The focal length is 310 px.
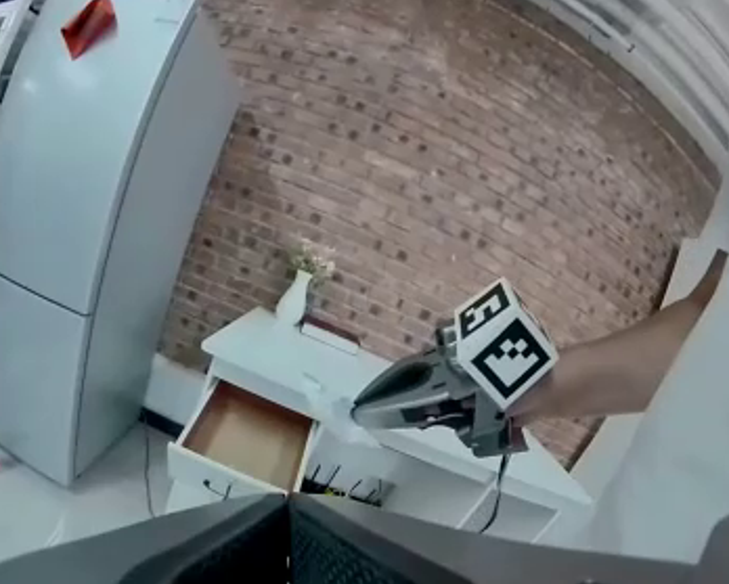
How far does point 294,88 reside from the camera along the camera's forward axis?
1.228m

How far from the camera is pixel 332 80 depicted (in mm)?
1242

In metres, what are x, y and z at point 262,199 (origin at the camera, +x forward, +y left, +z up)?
(1.251, 0.407, 0.392)

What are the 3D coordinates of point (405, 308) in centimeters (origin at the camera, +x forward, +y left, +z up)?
(136.6, -17.5, -6.9)

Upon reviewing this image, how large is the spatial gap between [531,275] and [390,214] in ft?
2.258

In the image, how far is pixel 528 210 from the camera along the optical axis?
138.4 cm

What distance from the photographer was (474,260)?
1.377 meters

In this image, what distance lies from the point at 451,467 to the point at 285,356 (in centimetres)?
56.3

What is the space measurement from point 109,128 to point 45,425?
2.999 ft

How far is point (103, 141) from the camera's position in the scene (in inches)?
22.14

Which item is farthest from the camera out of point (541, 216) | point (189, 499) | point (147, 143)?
point (541, 216)

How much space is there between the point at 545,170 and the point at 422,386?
146.9 centimetres

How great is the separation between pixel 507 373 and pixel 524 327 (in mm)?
40

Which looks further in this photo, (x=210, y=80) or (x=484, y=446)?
(x=210, y=80)

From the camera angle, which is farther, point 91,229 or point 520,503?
point 520,503

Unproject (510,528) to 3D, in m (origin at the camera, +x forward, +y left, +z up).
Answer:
(0.969, -0.584, -0.842)

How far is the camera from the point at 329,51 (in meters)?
1.229

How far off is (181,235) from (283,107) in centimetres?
68.8

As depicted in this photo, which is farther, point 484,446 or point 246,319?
point 246,319

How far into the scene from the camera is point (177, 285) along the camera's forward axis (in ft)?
4.025

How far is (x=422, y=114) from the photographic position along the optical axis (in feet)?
4.254

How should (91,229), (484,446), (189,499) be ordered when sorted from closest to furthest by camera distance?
(484,446) < (91,229) < (189,499)

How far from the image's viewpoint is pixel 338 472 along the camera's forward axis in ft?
4.294
